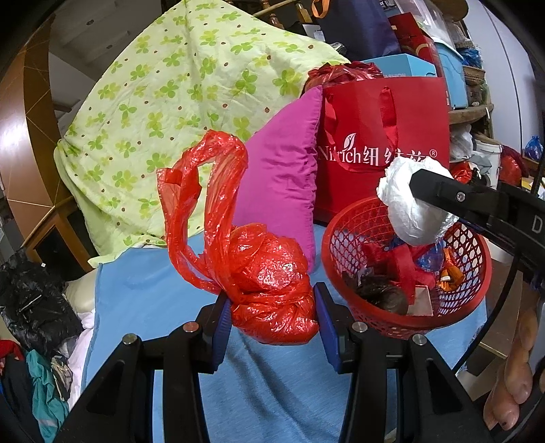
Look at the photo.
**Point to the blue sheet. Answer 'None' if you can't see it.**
[143, 292]

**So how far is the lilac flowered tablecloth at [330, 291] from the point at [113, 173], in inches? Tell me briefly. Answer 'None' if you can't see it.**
None

